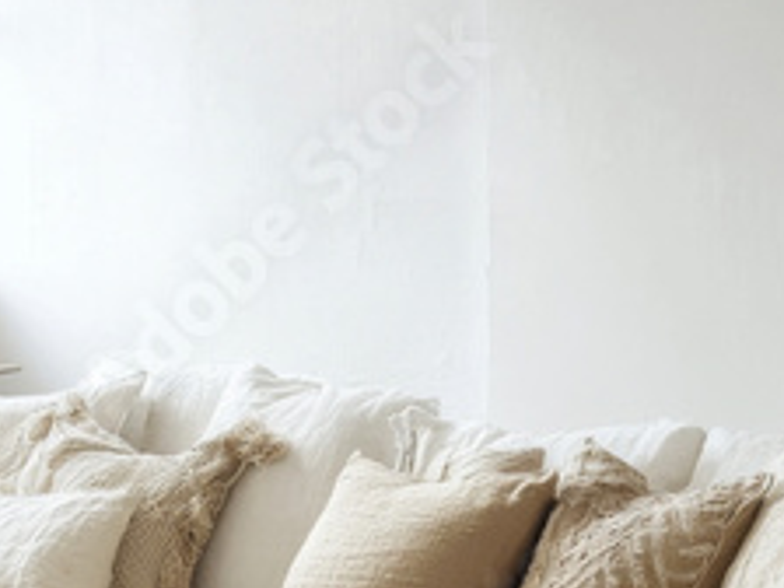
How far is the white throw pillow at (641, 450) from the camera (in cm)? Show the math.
Edge pixels: (543, 446), (704, 446)
Actual size ≈ 27.9 cm
Apparent size = 704 − 543 = 161 px
Focal length ≈ 2300 px
Distance = focal length × actual size / apparent size = 2300 × 27.9 / 161 = 398.6 cm
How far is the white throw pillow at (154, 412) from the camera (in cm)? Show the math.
Edge pixels: (78, 384), (222, 394)
Actual size ≈ 29.9 cm
Apparent size = √((222 − 78)² + (394 − 384)²) = 144 px
Distance = focal length × actual size / apparent size = 2300 × 29.9 / 144 = 477.6 cm
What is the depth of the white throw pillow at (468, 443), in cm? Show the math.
Edge pixels: (391, 438), (542, 471)
Actual size ≈ 28.2 cm
Apparent size = √((542 − 391)² + (471 − 438)²) = 155 px
Distance = focal length × actual size / apparent size = 2300 × 28.2 / 155 = 418.5 cm
